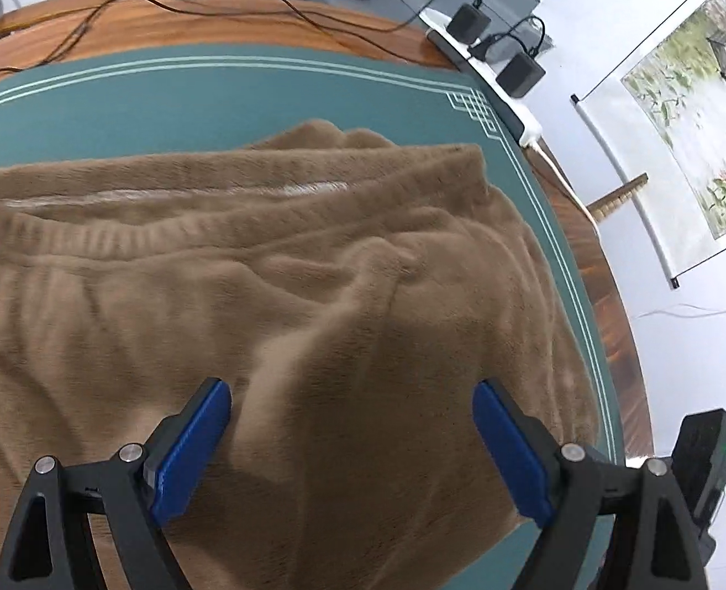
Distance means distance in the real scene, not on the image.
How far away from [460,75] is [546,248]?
0.883ft

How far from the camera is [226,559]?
0.10 metres

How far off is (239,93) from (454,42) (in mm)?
381

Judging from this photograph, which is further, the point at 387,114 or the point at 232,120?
the point at 387,114

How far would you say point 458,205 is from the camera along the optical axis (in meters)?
0.22

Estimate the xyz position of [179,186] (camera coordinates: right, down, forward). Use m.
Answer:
(-0.097, -0.057, 0.155)

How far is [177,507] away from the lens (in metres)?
0.06

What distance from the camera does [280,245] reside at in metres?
0.16

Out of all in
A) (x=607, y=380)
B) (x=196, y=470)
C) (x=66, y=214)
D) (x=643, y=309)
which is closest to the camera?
(x=196, y=470)

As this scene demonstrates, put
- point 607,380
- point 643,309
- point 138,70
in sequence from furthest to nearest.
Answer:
1. point 643,309
2. point 607,380
3. point 138,70

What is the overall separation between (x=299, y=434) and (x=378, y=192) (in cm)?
13.7

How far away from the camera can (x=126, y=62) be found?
200mm

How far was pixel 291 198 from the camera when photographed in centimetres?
17.6

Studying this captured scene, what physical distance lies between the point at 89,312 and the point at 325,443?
11.7 centimetres

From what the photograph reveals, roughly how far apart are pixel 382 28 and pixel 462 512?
552mm

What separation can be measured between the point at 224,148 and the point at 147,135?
6.2 cm

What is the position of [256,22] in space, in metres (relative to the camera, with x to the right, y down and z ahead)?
(-0.122, -0.317, 0.288)

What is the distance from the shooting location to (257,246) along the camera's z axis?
0.16 m

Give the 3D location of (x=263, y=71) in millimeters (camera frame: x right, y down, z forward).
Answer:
(-89, -203, 252)

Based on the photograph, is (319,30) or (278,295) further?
(319,30)

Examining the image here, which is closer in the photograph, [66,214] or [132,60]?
[66,214]

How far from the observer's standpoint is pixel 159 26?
23.4cm

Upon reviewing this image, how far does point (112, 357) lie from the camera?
0.11 m
